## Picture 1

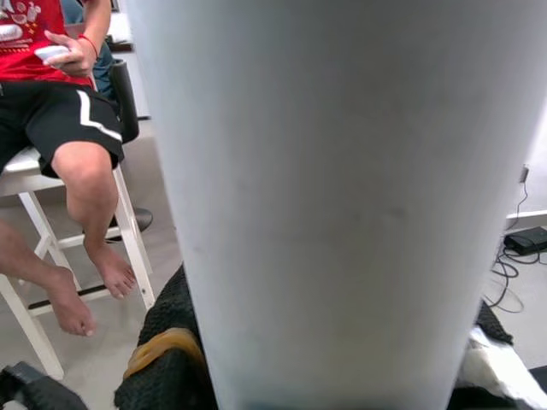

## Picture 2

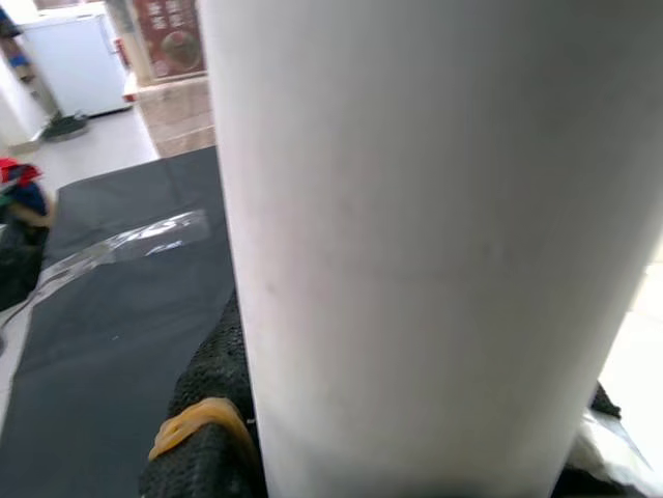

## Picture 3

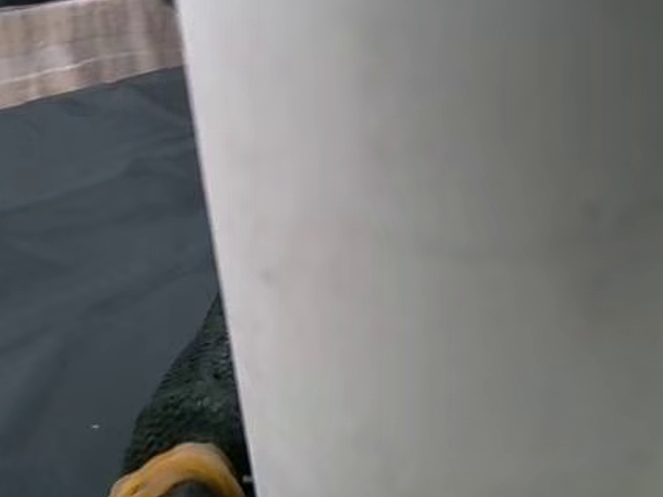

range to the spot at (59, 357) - 297 mm
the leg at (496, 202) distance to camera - 44 mm
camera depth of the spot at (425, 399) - 54 mm
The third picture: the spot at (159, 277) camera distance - 343 mm
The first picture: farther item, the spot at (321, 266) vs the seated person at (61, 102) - The seated person at (61, 102)
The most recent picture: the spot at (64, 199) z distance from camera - 420 mm
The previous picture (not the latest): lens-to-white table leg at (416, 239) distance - 46 mm
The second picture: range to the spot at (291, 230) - 50 mm
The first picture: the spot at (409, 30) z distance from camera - 40 mm
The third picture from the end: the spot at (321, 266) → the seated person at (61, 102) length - 972 mm
